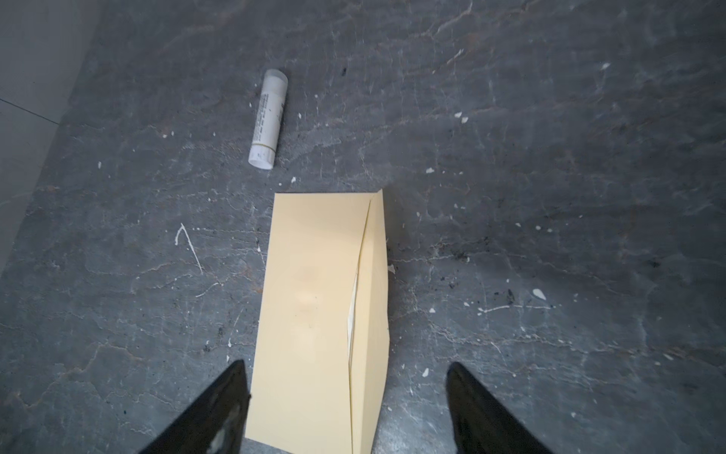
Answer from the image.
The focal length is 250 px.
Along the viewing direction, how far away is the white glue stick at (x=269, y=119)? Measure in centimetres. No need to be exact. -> Along the camera's viewing axis, the white glue stick at (x=269, y=119) is 27 centimetres out.
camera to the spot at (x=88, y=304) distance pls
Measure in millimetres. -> The distance from the camera to the spot at (x=88, y=304) is 335 millimetres.
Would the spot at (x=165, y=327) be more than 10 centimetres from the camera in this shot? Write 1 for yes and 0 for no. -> 1
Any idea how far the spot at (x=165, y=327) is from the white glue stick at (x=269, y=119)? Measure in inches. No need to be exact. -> The spot at (x=165, y=327) and the white glue stick at (x=269, y=119) are 10 inches apart.
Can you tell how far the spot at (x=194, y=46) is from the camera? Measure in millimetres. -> The spot at (x=194, y=46) has a depth from the camera of 358 millimetres.
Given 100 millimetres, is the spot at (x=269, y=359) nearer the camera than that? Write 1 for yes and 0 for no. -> 0
